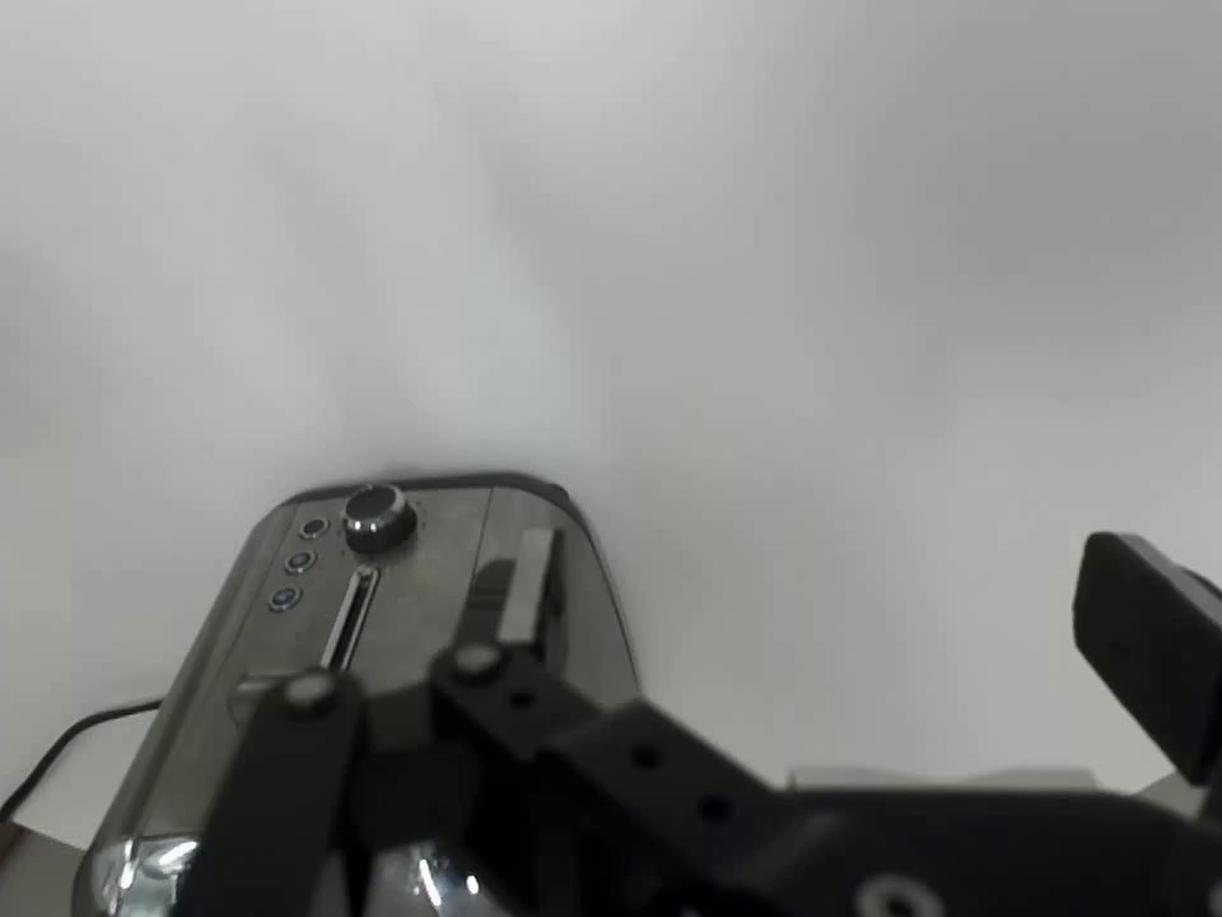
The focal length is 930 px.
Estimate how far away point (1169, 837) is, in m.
0.09
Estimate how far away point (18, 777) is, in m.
0.51
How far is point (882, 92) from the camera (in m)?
0.30
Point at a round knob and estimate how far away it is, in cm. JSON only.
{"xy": [378, 513], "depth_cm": 33.8}
